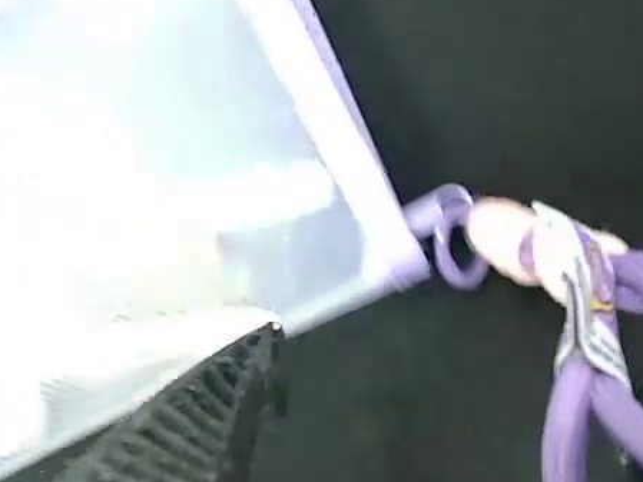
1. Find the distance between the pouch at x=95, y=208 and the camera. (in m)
Roughly 0.199 meters from the viewpoint.
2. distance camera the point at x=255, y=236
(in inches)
Close to 7.7 inches.
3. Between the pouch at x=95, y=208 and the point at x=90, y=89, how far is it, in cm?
It's about 3.5 centimeters.
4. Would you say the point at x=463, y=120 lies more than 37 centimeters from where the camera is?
no
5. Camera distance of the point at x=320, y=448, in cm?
20.2 centimeters.
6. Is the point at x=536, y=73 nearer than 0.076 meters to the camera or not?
no
